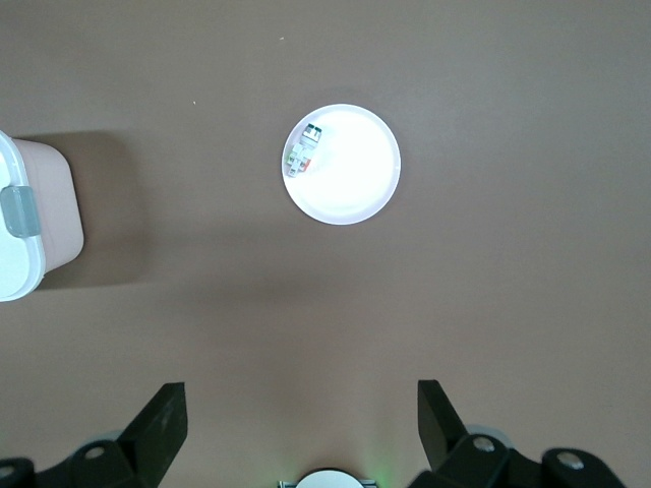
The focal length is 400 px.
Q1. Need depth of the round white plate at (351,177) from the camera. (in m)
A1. It's roughly 0.627 m from the lens.

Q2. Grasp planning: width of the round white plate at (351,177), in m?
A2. I'd say 0.186 m.

